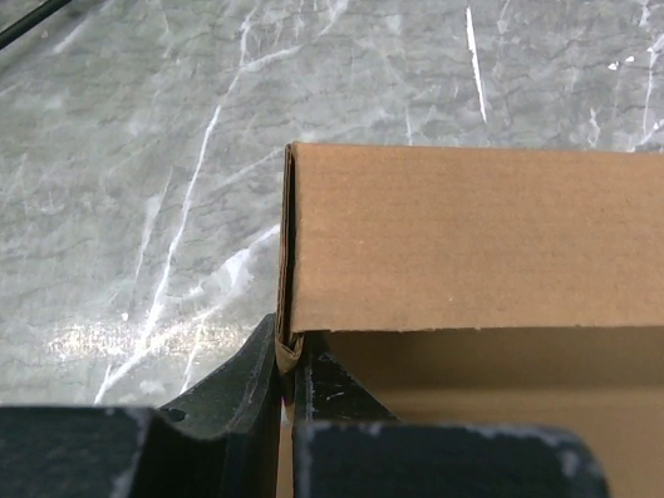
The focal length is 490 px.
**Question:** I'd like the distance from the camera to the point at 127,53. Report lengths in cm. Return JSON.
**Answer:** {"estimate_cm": 22.1}

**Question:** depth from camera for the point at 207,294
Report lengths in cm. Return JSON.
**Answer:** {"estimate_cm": 19.4}

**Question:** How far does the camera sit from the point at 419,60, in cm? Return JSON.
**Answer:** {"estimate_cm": 23.6}

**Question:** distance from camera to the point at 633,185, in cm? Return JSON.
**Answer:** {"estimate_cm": 10.7}

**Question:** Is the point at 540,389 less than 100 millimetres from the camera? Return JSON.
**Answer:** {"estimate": false}

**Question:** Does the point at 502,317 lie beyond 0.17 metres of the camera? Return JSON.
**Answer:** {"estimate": false}

